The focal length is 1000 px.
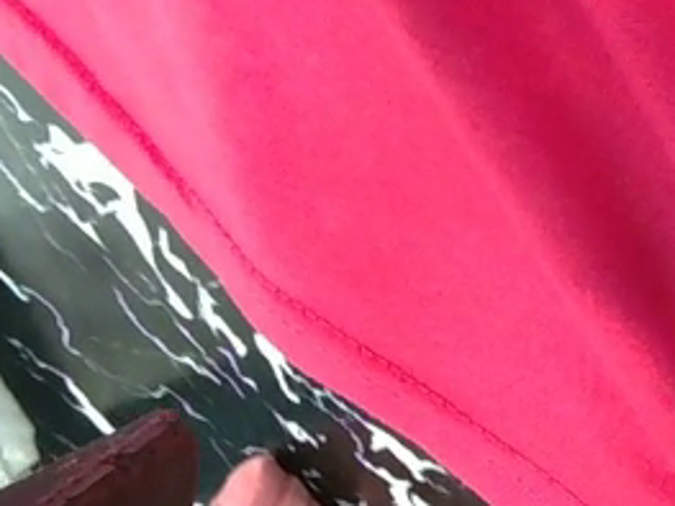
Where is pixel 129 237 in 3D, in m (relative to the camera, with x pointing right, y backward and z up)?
(-0.051, -0.262, 0.004)

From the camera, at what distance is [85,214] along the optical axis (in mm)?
273

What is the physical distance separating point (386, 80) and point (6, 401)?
26.0 cm

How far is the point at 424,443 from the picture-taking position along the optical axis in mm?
195

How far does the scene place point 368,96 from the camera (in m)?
0.16

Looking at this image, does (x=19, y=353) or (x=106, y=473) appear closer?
(x=106, y=473)

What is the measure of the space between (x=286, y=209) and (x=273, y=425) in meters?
0.10

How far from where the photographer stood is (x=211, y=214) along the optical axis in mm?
201

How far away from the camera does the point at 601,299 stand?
144 millimetres

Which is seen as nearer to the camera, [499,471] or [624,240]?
[624,240]

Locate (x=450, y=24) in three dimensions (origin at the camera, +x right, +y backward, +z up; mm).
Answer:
(16, -139, 31)

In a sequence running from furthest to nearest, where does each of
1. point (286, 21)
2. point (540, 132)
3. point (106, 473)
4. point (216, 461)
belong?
point (216, 461)
point (286, 21)
point (540, 132)
point (106, 473)

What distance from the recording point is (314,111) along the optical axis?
172 millimetres

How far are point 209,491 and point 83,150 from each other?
0.397ft

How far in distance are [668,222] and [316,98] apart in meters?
0.06

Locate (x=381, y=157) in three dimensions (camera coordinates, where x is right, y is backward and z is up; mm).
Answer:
(8, -168, 16)

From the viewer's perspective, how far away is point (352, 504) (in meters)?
0.26

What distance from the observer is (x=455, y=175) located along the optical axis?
0.523 ft

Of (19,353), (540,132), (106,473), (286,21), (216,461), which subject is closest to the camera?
(106,473)

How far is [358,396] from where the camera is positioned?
0.20 m

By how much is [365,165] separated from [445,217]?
1.7 cm

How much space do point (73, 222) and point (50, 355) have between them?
0.295 feet

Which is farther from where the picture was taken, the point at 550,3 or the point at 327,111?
the point at 327,111
